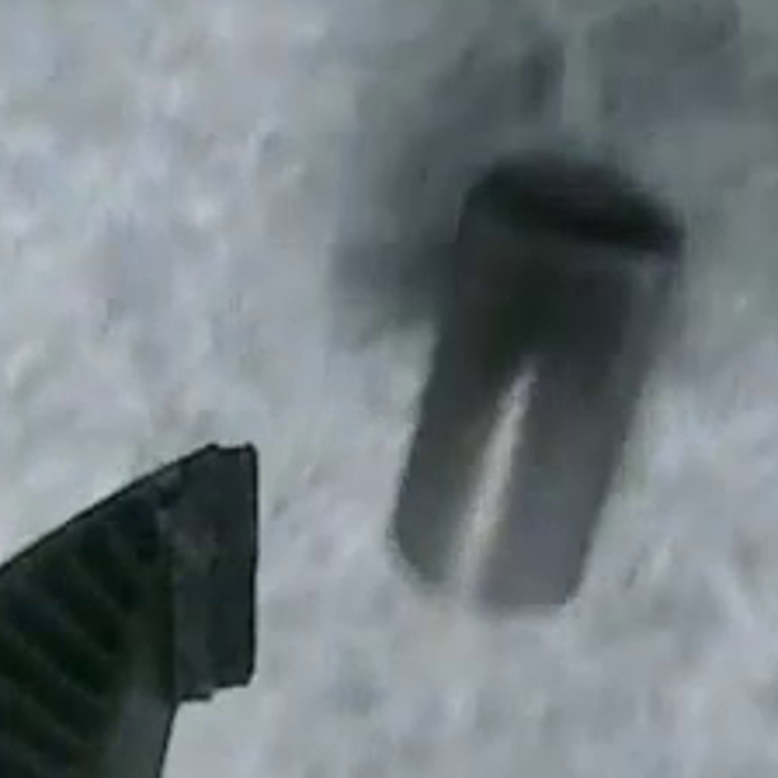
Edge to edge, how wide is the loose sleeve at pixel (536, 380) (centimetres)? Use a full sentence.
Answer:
The width across the loose sleeve at pixel (536, 380) works out to 1.8 cm.
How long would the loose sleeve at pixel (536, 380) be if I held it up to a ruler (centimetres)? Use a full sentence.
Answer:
The longest measurement of the loose sleeve at pixel (536, 380) is around 3.9 cm.
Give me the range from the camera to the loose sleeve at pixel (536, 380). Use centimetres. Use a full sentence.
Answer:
The scene depth at the loose sleeve at pixel (536, 380) is 12.7 cm.
